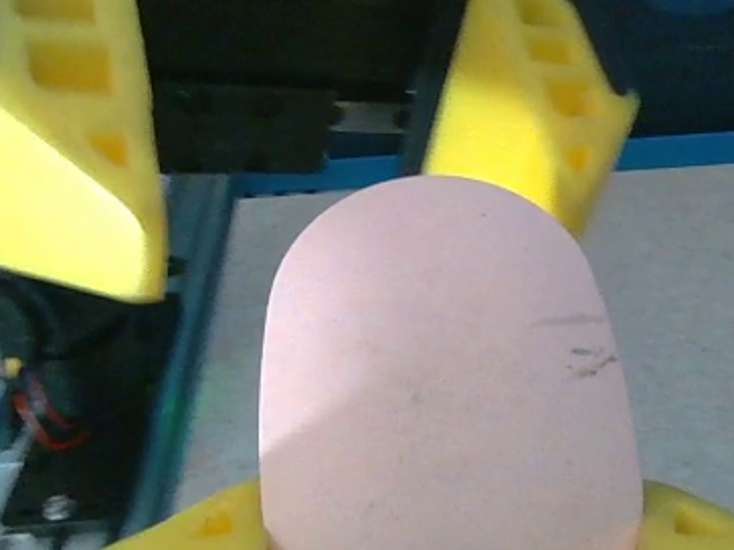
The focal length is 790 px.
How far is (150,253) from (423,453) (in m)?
0.049

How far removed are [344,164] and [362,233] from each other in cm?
69.2

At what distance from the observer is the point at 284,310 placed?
91mm

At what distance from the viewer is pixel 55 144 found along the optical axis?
10.6cm

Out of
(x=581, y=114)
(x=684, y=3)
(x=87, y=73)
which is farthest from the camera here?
(x=684, y=3)

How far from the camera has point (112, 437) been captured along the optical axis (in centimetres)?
50.3

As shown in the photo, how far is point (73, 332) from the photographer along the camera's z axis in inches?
17.77

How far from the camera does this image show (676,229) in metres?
0.638

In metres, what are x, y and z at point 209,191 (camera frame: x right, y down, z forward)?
(-0.143, -0.078, 0.742)

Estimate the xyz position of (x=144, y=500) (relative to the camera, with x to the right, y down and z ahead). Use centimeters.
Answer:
(-12.8, 13.1, 48.0)

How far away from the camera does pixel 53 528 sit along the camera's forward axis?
0.461 meters

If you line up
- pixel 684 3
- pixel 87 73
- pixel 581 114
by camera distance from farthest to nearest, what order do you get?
pixel 684 3
pixel 581 114
pixel 87 73

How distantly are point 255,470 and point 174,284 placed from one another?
202mm

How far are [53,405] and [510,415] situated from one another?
46.3 cm

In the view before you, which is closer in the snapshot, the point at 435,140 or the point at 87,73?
the point at 87,73

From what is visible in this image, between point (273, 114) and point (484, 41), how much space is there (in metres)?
0.056

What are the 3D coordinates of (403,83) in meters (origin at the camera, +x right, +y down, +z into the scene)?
(0.009, -0.046, 0.187)

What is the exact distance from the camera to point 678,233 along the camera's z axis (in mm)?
635

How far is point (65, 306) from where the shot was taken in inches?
17.44

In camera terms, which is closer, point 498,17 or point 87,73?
point 87,73

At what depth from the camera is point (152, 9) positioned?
163 millimetres

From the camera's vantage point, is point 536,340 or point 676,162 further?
point 676,162
